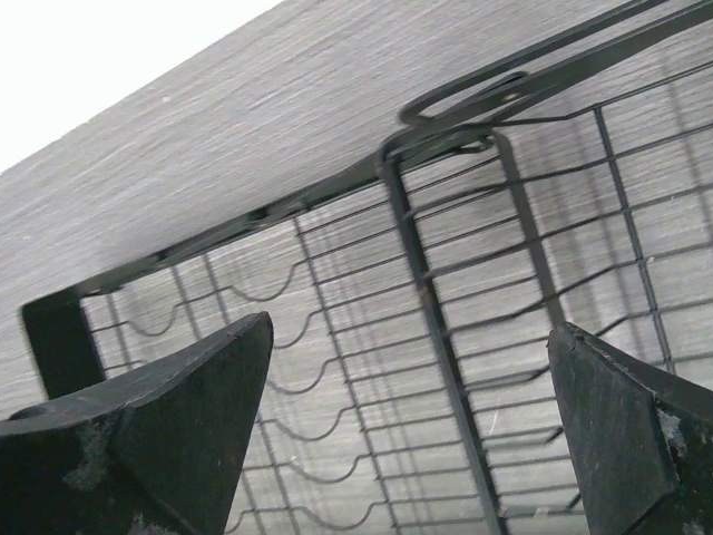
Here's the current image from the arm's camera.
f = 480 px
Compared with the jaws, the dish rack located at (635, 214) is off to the right.
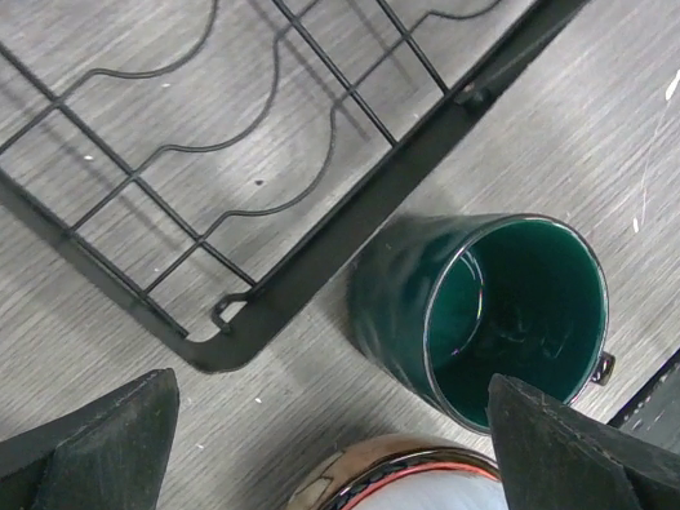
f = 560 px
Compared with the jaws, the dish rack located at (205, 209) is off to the left.
